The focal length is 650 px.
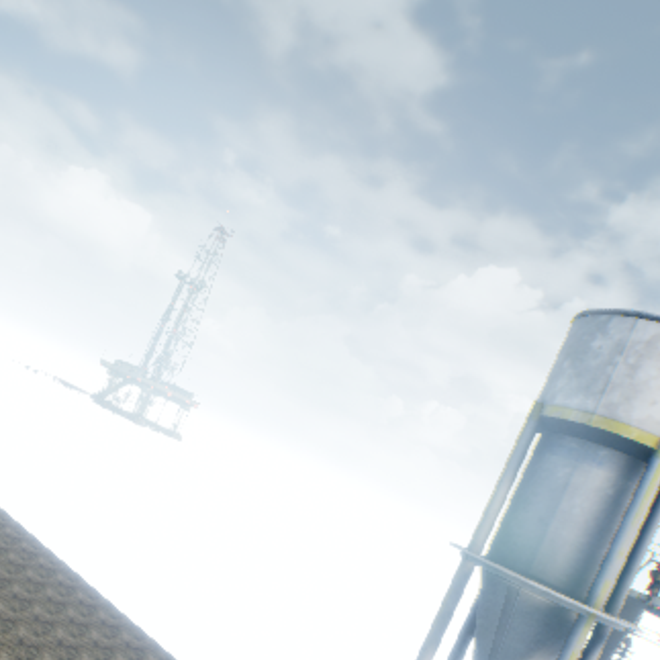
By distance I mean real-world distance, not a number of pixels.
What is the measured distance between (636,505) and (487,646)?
5.42 m

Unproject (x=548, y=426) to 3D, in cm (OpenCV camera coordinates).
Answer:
(591, 289, 1969)

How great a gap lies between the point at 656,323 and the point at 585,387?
7.38 feet

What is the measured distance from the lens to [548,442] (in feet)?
64.3

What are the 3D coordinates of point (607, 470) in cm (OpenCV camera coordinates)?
(704, 388, 1846)

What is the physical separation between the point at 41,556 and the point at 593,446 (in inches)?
603

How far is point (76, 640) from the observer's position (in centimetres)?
1248

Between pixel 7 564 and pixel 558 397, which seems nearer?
pixel 7 564

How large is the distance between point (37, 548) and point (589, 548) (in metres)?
15.1

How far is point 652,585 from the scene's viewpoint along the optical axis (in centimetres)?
6111

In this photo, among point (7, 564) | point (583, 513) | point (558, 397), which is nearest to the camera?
point (7, 564)

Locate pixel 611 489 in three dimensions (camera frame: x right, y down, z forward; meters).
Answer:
(7.13, 4.34, 18.36)

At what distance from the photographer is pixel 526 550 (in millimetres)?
18340

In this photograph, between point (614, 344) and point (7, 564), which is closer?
point (7, 564)

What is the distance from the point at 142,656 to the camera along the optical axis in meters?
13.3

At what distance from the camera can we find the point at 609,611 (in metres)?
19.3

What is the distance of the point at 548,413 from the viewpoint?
1948 centimetres

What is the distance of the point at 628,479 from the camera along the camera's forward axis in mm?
18469

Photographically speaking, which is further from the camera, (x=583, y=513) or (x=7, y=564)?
(x=583, y=513)

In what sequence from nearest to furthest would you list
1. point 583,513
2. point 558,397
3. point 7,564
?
point 7,564, point 583,513, point 558,397

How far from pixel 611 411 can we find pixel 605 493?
2.14 metres

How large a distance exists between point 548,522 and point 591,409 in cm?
316

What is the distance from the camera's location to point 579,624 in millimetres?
17117
